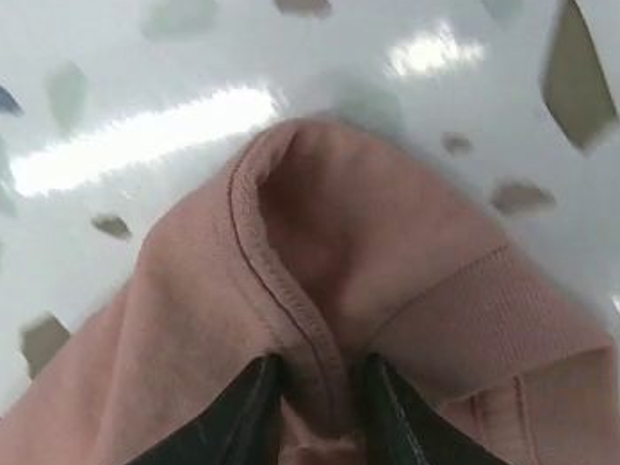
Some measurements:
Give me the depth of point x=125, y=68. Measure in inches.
5.8 in or so.
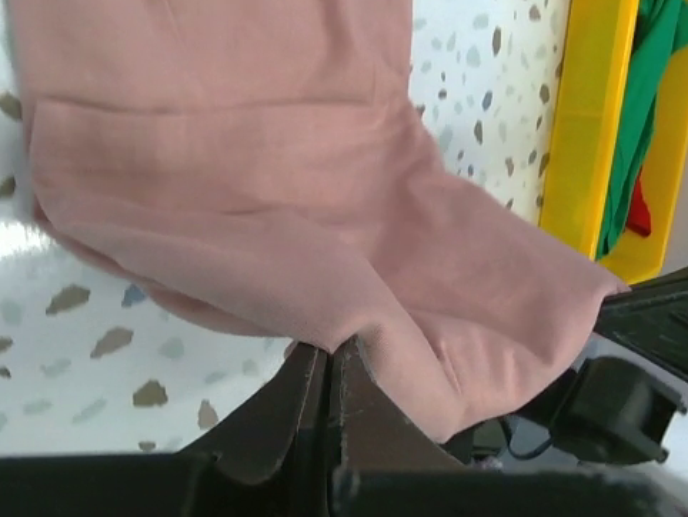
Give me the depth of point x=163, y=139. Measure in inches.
9.6 in or so.
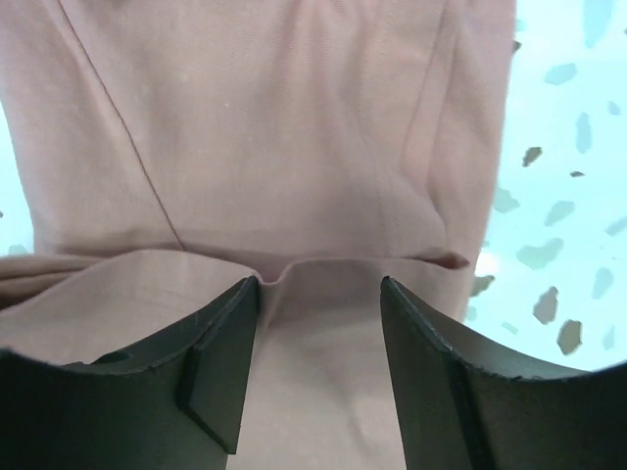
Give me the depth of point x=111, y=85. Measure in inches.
6.3 in or so.
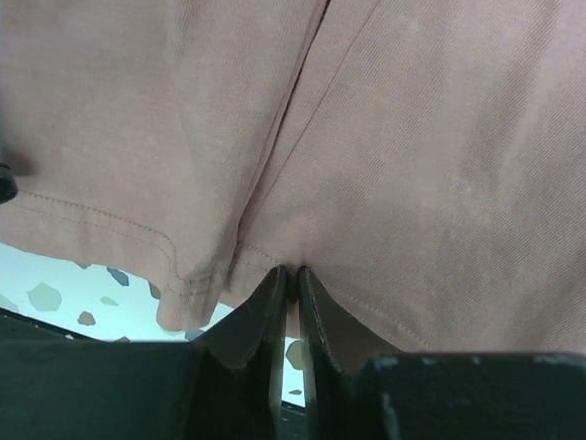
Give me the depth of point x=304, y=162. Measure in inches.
5.1 in or so.
